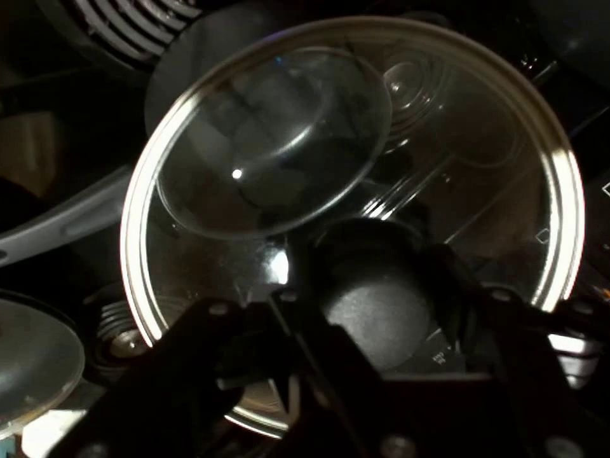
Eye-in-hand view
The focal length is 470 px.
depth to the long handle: 31 cm.
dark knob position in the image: (378, 324)
